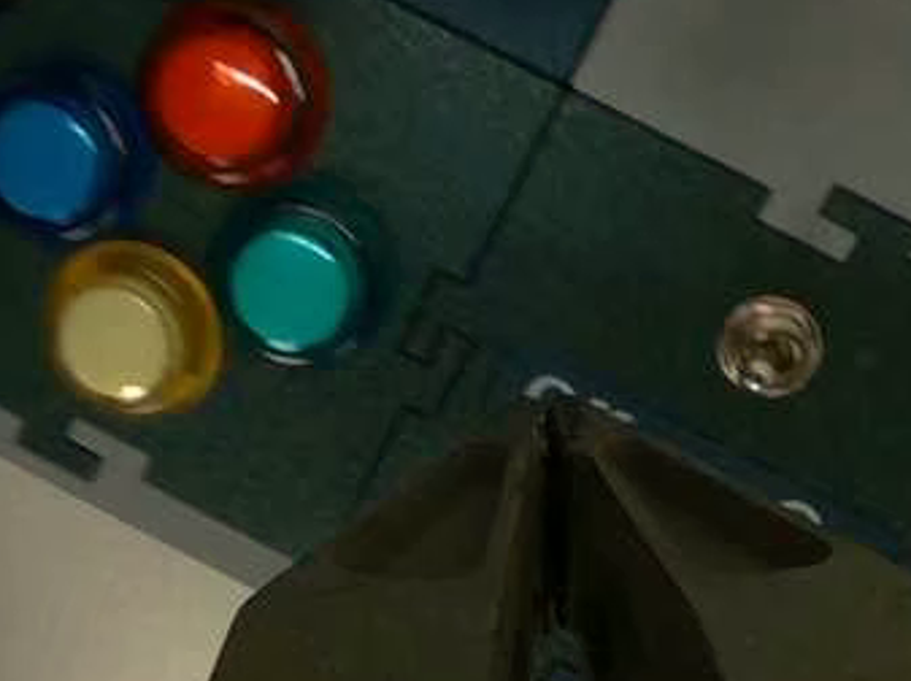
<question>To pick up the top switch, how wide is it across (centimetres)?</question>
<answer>1.8cm</answer>
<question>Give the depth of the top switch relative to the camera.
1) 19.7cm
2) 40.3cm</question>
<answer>1</answer>
